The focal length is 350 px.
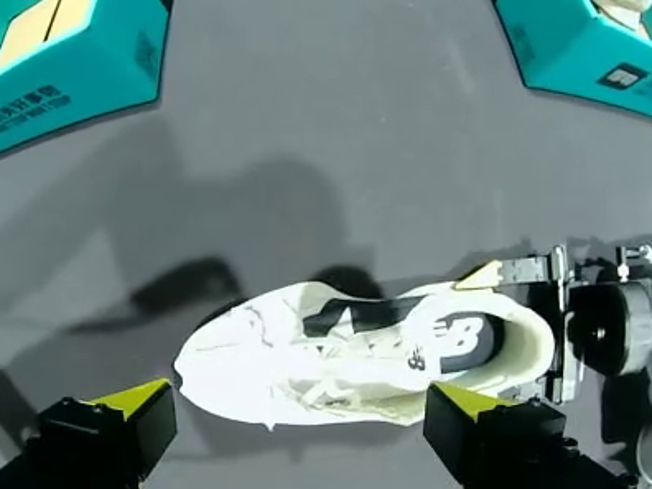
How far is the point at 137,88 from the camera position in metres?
0.286

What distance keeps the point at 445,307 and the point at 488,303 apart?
0.033 metres

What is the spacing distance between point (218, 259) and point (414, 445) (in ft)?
0.854

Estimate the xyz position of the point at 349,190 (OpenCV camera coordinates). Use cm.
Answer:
(2.1, -4.9, 30.9)

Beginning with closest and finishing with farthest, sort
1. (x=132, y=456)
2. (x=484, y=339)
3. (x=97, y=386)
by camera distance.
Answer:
1. (x=132, y=456)
2. (x=484, y=339)
3. (x=97, y=386)

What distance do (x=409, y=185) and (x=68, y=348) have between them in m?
0.401

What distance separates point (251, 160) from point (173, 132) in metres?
0.090

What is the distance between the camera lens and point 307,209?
0.308 meters

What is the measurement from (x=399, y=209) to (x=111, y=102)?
313 millimetres

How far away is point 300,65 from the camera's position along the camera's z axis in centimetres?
31.6

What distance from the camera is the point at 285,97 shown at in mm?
314

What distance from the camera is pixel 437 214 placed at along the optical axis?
0.307 metres

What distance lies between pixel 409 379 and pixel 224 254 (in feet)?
0.624

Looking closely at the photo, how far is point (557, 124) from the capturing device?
12.29 inches

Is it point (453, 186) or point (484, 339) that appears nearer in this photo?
point (484, 339)

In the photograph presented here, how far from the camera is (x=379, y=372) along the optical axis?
0.221 metres

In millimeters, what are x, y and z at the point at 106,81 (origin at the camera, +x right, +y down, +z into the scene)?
(-205, -157, 255)

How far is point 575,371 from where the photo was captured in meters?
0.219

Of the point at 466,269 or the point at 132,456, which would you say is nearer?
the point at 132,456

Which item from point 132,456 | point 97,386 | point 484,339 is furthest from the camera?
point 97,386

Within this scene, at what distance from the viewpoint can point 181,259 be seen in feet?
1.003

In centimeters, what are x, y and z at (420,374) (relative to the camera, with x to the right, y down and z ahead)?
(6.6, 8.9, 22.3)

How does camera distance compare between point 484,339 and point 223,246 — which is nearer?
point 484,339
